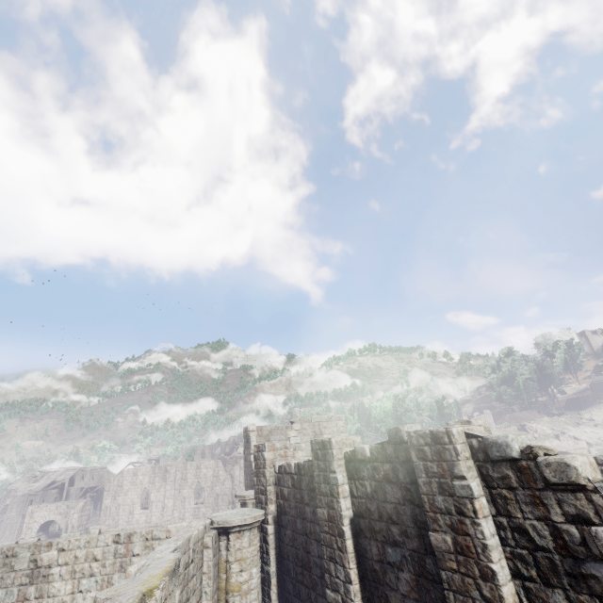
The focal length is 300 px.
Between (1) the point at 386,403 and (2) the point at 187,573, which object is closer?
(2) the point at 187,573

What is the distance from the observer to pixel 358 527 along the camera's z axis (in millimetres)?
8781

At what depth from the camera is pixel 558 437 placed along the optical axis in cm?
5353

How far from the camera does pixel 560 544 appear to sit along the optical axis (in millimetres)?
5148

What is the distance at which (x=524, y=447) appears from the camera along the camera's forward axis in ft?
19.2

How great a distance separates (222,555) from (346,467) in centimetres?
650

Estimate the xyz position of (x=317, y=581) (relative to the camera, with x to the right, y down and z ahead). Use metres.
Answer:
(0.51, 9.17, 9.87)

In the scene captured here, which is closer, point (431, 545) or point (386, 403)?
point (431, 545)

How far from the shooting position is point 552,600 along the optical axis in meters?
5.11

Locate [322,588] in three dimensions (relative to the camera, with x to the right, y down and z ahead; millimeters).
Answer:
(675, 9136, 9602)

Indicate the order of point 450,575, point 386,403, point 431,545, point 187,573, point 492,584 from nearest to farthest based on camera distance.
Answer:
point 492,584, point 450,575, point 431,545, point 187,573, point 386,403

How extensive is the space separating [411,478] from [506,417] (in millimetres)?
84223

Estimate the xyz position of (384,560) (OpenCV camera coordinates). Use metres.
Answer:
(2.18, 6.77, 7.89)

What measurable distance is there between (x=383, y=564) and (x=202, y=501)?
5548cm

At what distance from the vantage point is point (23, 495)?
51.2m

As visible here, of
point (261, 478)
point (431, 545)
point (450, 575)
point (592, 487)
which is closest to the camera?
point (592, 487)

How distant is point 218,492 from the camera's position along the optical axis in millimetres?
44812

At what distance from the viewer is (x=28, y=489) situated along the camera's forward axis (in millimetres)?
52844

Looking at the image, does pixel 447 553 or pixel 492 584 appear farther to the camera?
pixel 447 553

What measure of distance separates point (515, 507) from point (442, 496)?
133cm

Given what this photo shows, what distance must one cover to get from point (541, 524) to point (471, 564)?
1566 mm

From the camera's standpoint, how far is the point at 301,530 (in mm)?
10938

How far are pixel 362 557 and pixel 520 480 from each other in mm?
5301
